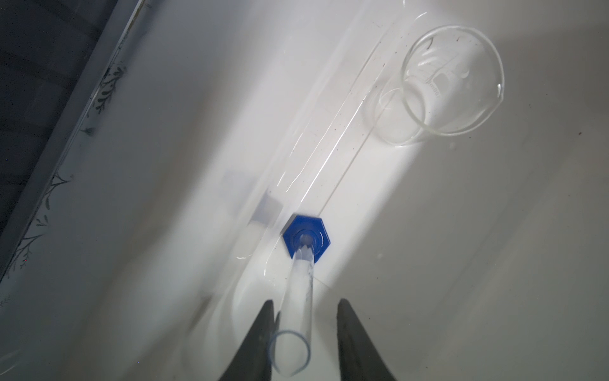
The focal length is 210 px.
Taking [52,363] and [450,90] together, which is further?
[52,363]

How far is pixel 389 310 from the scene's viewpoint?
7.86 inches

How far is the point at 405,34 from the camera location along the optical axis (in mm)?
183

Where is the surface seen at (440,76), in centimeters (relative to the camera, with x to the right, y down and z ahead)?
(11.8, -9.3, 18.6)

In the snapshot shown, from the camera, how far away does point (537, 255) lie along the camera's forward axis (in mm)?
193

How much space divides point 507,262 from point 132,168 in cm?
36.4

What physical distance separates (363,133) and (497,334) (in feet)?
0.706

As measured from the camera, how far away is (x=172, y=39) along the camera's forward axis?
201 mm

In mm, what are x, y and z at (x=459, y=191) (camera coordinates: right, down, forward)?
(138, 1, 191)

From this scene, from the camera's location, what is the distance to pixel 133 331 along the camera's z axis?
0.218 metres

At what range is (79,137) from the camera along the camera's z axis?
0.211 meters

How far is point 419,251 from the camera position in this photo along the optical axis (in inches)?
7.70

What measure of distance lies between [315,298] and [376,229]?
83 millimetres

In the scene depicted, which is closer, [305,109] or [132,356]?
[305,109]

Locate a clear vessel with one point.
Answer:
(494, 98)

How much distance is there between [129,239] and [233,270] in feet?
0.362

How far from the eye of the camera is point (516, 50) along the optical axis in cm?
18.0
